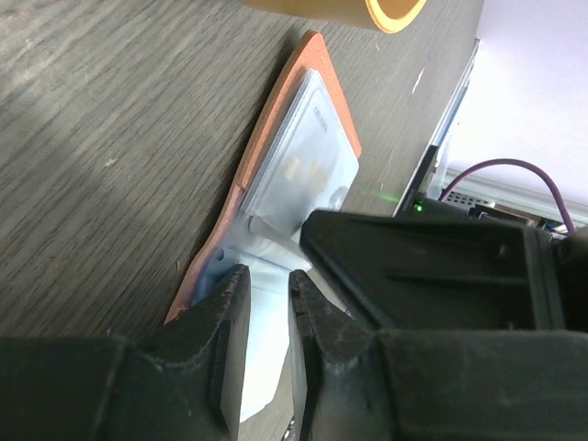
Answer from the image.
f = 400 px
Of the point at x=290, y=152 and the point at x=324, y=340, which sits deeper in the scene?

point at x=290, y=152

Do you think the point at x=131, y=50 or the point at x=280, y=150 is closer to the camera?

point at x=131, y=50

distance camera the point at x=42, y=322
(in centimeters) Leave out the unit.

8.1

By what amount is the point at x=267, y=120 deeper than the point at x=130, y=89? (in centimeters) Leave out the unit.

4.4

